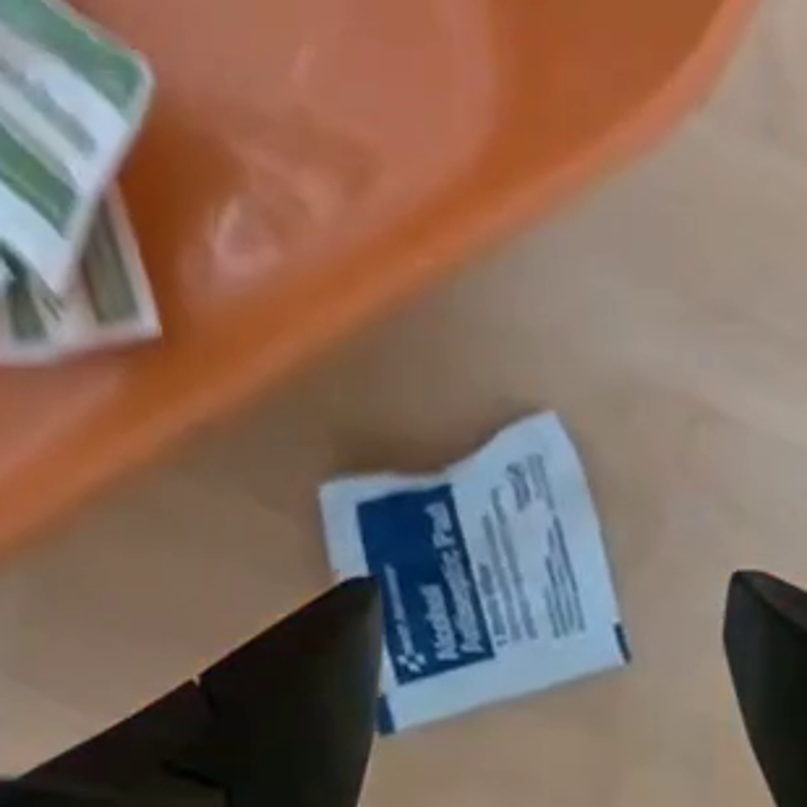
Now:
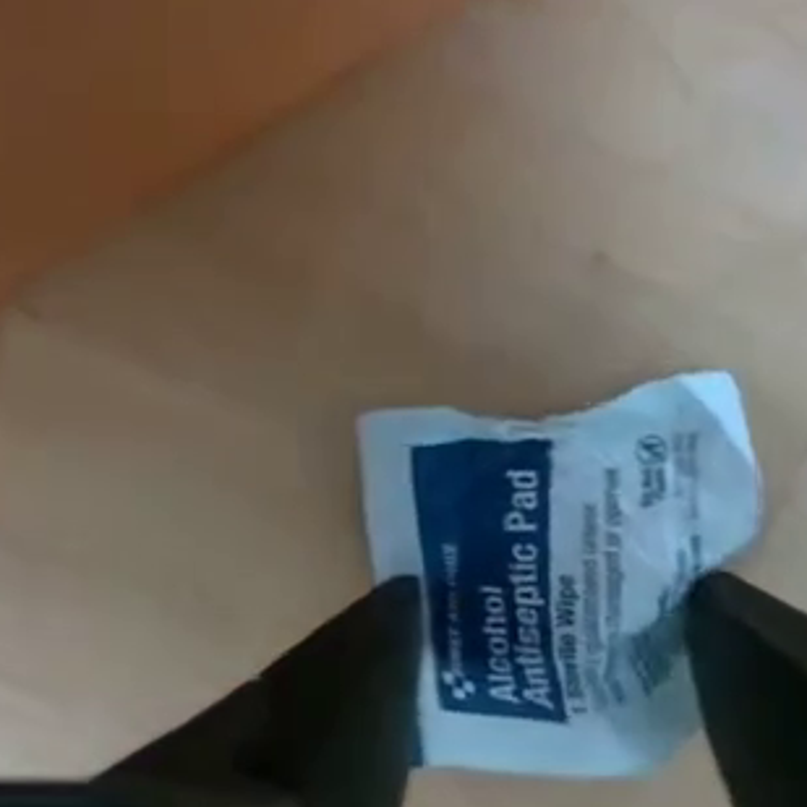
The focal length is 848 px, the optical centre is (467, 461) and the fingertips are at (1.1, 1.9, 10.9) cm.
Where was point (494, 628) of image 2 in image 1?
[436, 613]
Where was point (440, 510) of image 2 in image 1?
[381, 542]
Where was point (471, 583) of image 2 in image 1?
[412, 586]
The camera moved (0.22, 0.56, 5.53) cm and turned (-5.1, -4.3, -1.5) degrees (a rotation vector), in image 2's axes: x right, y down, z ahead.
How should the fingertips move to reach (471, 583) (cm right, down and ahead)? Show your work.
Same point in image 1: (412, 586)
Lens distortion: too large to triangulate
Estimated depth ≈ 9.5 cm
Right of the camera = (x - centre x) × depth / focal length = (471 - 467) × 9.5 / 848 = 0.0 cm
Down from the camera = (y - centre y) × depth / focal length = (583 - 461) × 9.5 / 848 = 1.4 cm
From the fingertips = (right, down, depth) - fingertips = (0.0, 1.4, 9.5) - (1.1, 1.9, 10.9) = (-1.1, -0.5, -1.4) cm
Between the fingers? yes
